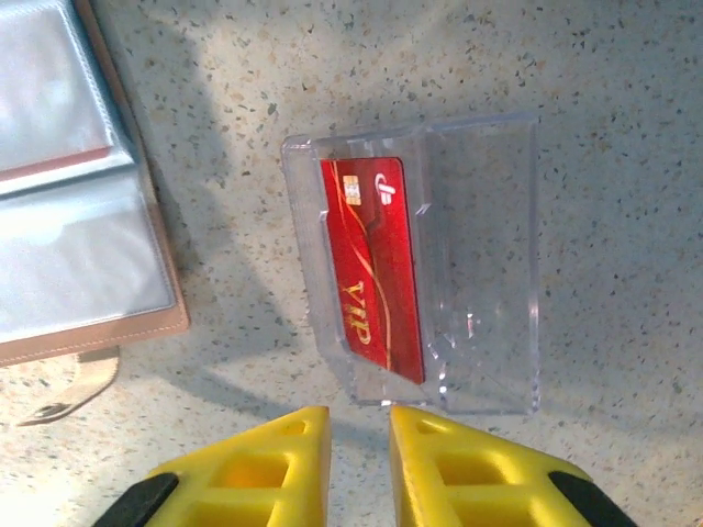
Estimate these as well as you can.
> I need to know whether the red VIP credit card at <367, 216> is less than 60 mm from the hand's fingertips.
Nope
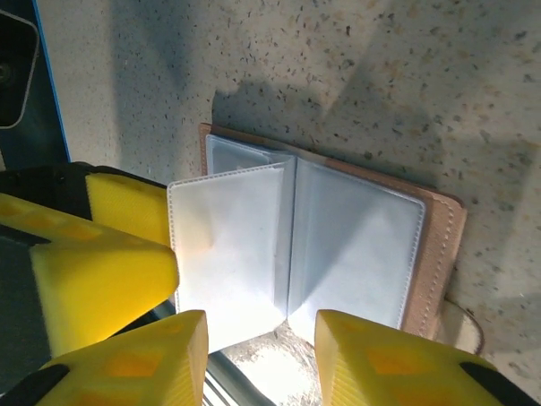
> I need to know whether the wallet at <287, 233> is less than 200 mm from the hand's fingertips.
Yep
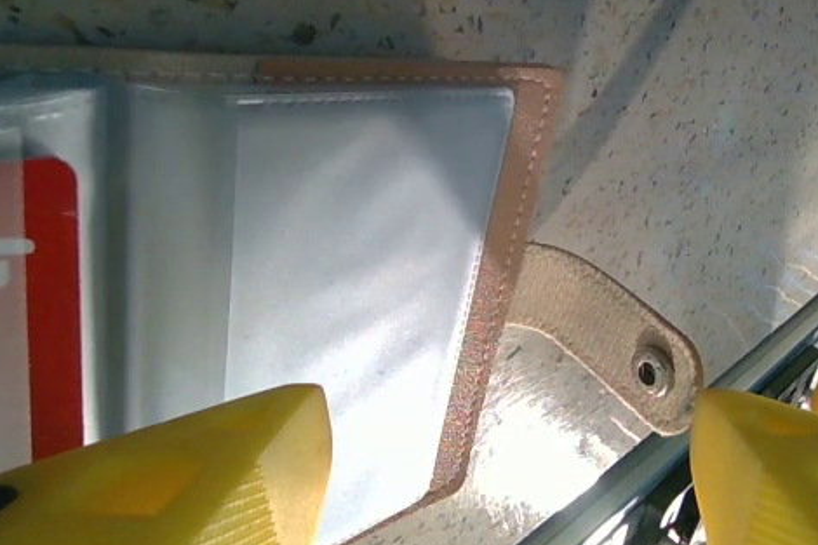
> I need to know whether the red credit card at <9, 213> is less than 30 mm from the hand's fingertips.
Nope
